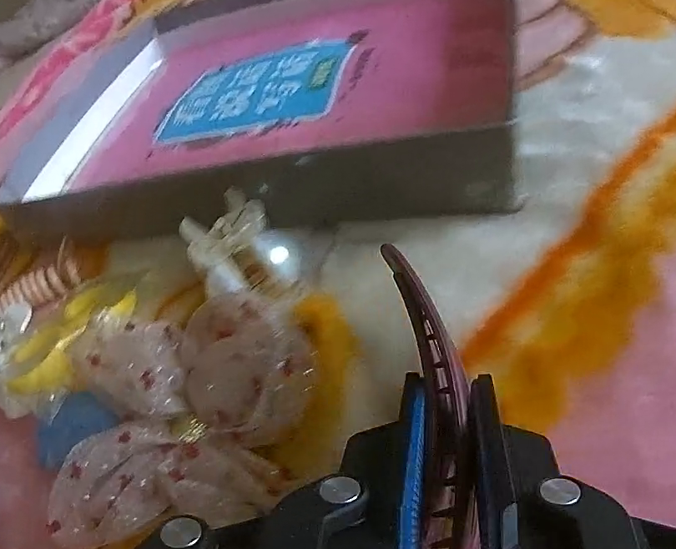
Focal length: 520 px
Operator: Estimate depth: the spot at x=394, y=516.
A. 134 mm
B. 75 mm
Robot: B.
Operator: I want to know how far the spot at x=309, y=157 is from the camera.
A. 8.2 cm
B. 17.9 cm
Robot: B.
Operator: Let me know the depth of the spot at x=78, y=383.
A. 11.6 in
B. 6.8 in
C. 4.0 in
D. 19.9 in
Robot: B.
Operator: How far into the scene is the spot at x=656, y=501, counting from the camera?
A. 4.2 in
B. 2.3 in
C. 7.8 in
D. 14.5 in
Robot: A.
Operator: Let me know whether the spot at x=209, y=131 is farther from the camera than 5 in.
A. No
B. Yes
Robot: B.
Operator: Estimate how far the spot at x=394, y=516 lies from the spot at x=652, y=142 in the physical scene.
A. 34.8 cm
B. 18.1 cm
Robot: B.
